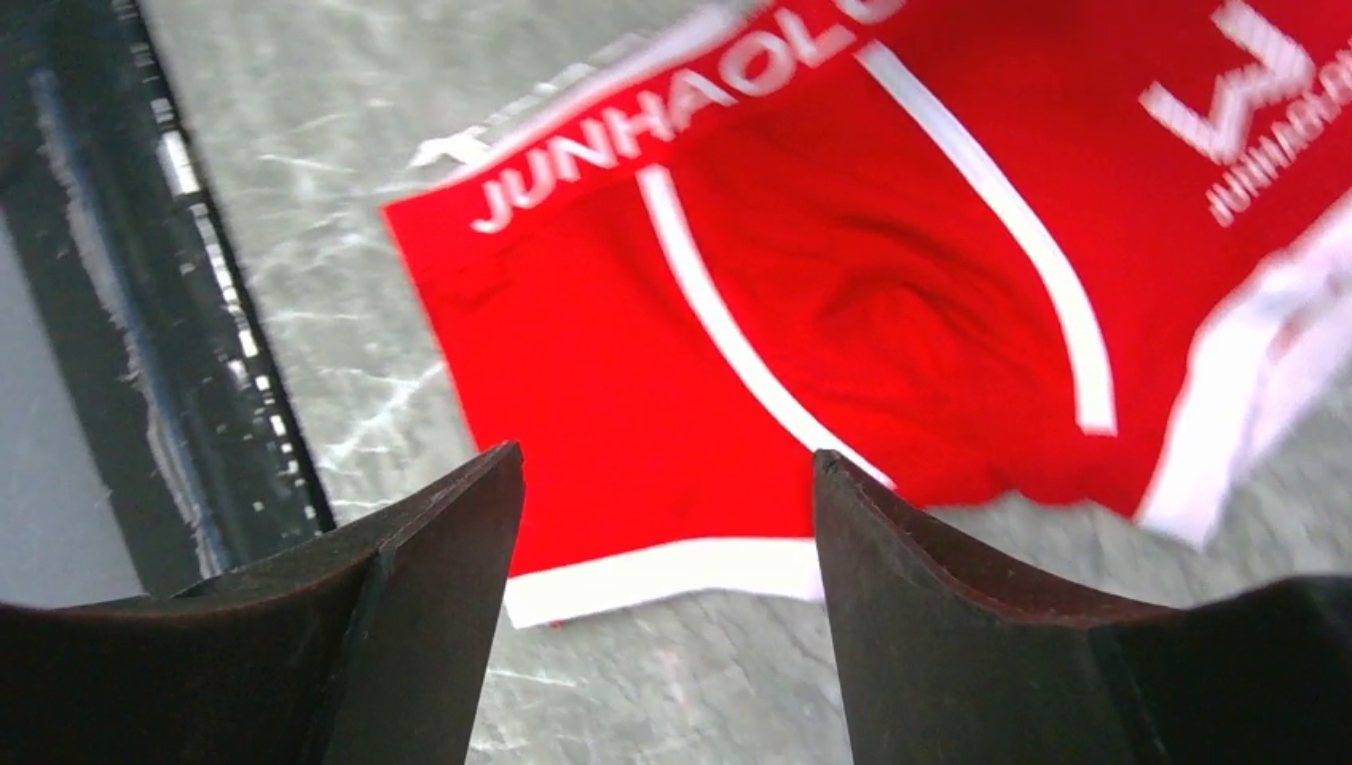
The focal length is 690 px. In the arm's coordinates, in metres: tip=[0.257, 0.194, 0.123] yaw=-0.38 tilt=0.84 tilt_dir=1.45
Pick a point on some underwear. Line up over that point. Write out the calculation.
Underwear: at (931, 238)
Where the gripper would land: (749, 414)
Gap right in the image ≈ 0.060 m
Gap up in the image ≈ 0.061 m
Image right, in the arm's axes = (cos(yaw), sin(yaw)) = (cos(-0.38), sin(-0.38)) = (0.929, -0.371)
Image up, in the arm's axes = (-sin(yaw), cos(yaw)) = (0.371, 0.929)
Move = gap right × image right + gap up × image up = 0.060 × (0.929, -0.371) + 0.061 × (0.371, 0.929) = (0.078, 0.034) m
Goal = tip + move = (0.257, 0.194) + (0.078, 0.034) = (0.335, 0.228) m
Distance to move = √(0.078² + 0.034²) = 0.085 m
Lined up to begin with (within 0.02 m)? 0.085 ≥ 0.02, so no
